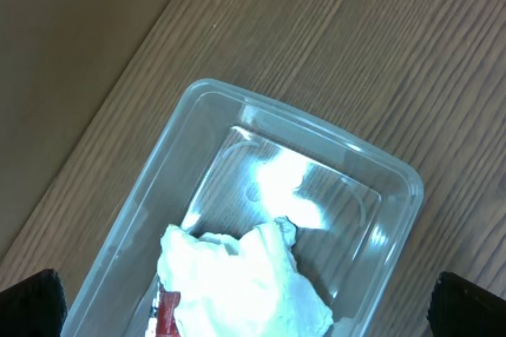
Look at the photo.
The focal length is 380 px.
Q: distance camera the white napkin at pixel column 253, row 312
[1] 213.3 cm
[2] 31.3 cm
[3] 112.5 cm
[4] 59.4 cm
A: [2]
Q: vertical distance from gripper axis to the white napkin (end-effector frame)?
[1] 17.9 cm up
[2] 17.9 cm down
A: [2]
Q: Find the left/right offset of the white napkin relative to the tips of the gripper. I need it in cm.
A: 0.5 cm to the right
